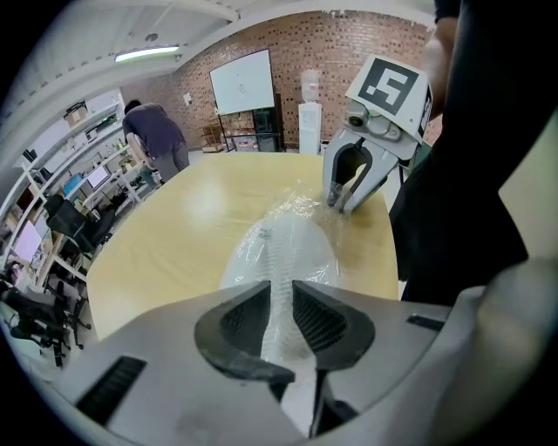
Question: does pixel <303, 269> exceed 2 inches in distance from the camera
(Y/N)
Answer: Y

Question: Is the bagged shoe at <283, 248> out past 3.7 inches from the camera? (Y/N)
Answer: Y

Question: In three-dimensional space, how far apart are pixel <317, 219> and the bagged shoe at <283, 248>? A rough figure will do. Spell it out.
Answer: three inches

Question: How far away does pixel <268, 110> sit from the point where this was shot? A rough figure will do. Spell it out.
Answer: seventy inches

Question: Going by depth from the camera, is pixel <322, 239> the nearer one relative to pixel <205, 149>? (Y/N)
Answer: Y

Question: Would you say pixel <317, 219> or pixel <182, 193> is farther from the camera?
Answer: pixel <182, 193>

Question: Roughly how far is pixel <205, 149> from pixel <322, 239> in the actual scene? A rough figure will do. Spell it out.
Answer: one hundred fifty-nine inches

